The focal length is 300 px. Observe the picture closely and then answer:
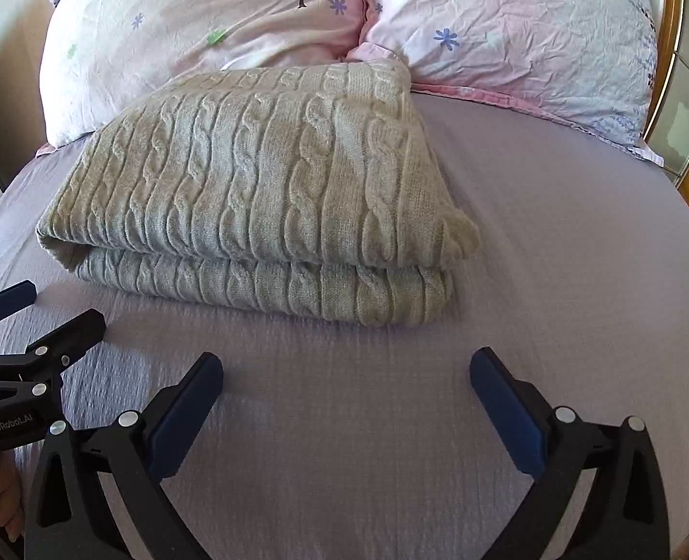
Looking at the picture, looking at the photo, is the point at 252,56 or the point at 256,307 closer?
the point at 256,307

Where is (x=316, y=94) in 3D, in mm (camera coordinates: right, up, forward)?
(-11, 67, 92)

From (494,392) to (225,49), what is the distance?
1.196 ft

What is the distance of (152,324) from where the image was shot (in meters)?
0.106

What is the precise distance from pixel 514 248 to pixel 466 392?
0.260 ft

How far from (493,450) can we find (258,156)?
12.5 centimetres

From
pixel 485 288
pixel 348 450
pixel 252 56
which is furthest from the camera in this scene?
pixel 252 56

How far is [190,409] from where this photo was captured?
71mm

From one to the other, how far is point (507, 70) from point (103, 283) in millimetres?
386

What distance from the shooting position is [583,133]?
0.253m

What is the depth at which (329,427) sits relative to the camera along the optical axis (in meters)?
0.088

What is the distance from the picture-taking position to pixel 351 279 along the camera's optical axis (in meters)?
0.096

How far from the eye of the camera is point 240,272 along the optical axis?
0.100 m

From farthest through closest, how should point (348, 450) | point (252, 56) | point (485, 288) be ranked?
point (252, 56) > point (485, 288) > point (348, 450)

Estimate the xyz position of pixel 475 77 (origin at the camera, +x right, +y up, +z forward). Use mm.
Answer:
(142, 219, 244)

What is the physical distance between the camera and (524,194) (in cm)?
15.9

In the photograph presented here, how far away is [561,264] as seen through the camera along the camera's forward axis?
12.6 cm

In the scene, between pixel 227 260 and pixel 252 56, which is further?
pixel 252 56

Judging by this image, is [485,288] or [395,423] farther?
[485,288]

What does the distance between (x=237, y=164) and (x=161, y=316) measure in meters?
0.071

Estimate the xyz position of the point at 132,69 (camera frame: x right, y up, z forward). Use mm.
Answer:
(-256, 248, 217)

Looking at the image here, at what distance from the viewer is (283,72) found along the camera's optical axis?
110 millimetres

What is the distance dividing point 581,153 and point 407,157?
0.274 meters
